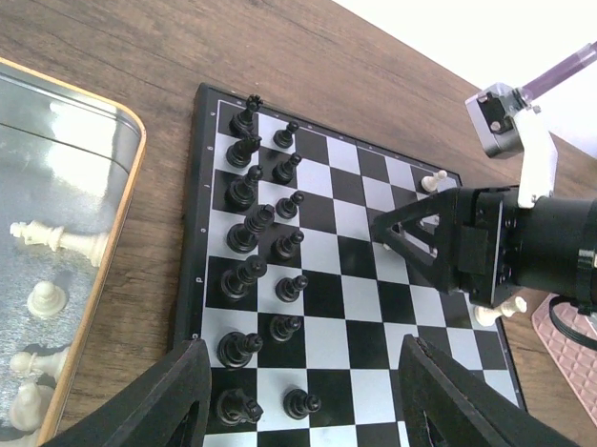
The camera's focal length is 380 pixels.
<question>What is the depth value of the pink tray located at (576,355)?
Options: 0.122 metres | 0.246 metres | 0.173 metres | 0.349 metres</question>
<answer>0.349 metres</answer>
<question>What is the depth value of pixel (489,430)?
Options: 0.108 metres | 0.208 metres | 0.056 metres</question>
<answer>0.056 metres</answer>
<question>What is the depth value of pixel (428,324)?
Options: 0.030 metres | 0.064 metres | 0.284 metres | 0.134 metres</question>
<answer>0.284 metres</answer>
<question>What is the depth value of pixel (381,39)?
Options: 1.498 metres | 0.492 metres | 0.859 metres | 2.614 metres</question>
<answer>0.492 metres</answer>
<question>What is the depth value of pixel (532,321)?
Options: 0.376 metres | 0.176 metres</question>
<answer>0.376 metres</answer>
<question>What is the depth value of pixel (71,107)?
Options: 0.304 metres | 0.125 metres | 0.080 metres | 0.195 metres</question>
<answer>0.195 metres</answer>
